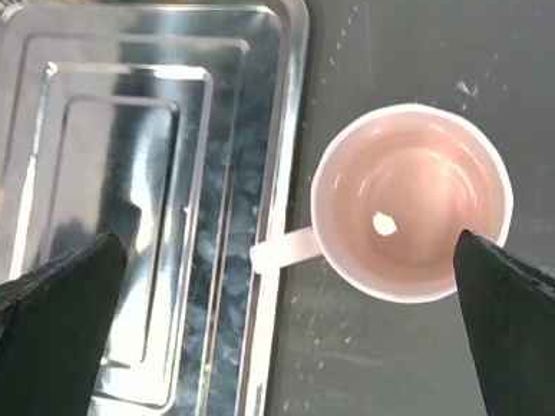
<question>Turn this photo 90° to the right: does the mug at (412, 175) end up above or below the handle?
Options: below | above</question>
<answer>below</answer>
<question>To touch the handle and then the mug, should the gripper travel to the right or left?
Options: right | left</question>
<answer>right</answer>
